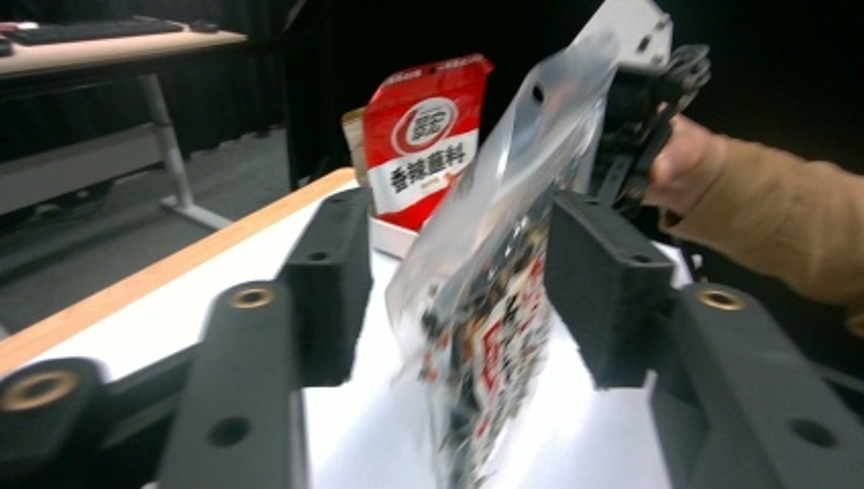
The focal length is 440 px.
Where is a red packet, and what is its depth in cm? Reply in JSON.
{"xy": [420, 115], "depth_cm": 47.0}
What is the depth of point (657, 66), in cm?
24.9
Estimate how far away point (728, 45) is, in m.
0.82
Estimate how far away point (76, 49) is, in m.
1.05
